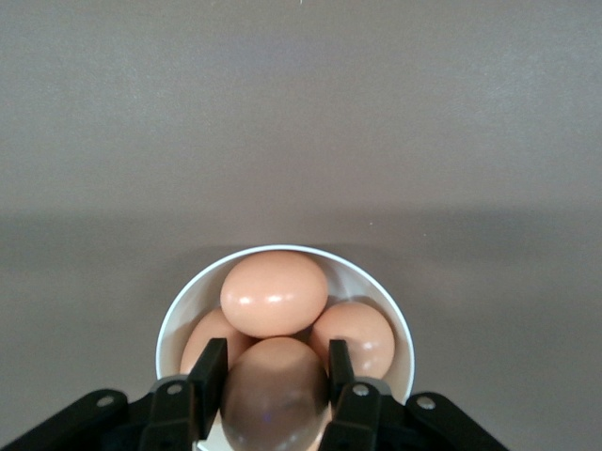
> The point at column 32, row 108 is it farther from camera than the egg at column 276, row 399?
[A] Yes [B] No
[A]
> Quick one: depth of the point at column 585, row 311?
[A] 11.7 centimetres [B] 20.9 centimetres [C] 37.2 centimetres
[B]
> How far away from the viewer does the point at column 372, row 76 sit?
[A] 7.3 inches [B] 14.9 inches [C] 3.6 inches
[A]
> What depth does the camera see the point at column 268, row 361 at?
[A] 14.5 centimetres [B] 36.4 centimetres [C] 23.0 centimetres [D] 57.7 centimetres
[A]
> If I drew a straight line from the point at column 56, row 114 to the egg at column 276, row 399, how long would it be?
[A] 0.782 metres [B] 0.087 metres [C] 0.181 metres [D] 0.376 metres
[C]
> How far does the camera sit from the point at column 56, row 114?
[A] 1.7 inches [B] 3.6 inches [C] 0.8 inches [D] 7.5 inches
[D]
